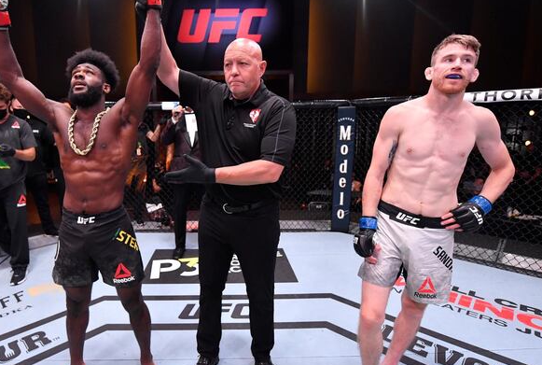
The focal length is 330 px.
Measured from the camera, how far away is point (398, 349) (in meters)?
1.93

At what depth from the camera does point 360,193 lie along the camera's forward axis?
503cm

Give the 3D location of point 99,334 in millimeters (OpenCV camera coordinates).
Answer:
(-1221, 1075, 2181)

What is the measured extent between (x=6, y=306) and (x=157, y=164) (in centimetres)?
254

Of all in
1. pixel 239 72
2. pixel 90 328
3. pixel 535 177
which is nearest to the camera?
pixel 239 72

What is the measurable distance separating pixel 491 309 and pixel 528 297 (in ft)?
1.62

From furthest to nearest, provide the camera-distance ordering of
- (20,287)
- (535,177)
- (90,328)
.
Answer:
(535,177), (20,287), (90,328)

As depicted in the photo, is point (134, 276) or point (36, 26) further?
point (36, 26)

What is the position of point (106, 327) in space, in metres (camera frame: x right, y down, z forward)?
(-1.21, 1.06, 2.26)

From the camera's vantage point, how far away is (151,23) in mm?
1434

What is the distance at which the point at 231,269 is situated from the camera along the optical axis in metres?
3.30

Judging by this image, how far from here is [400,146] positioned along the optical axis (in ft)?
5.69

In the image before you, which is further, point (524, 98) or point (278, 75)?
point (278, 75)

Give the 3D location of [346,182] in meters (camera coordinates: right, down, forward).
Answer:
(0.95, 0.00, 4.39)

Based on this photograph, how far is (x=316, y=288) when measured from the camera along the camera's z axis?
2986mm

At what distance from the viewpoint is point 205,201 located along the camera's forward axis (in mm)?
1785

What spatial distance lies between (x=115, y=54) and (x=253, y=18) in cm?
309

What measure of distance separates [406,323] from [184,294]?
176cm

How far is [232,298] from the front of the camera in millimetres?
2753

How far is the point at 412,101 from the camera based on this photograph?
69.4 inches

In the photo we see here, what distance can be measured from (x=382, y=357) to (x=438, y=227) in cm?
98

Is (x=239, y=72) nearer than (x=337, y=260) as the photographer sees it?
Yes

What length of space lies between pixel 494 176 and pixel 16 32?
847cm
